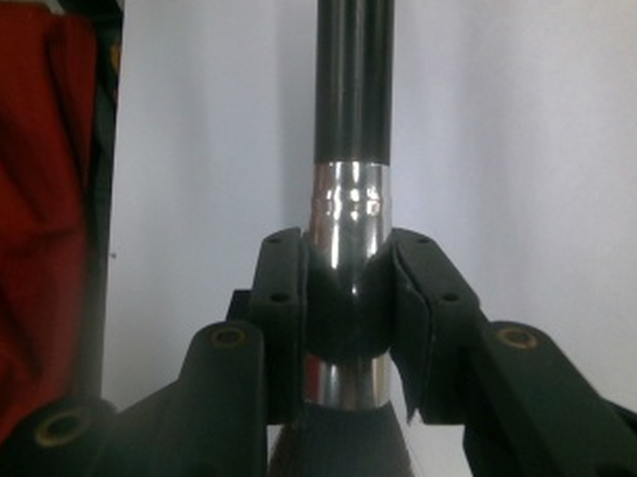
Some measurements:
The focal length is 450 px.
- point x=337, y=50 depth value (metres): 0.079
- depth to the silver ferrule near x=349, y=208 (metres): 0.080
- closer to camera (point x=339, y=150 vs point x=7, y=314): point x=339, y=150
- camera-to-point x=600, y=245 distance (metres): 0.165
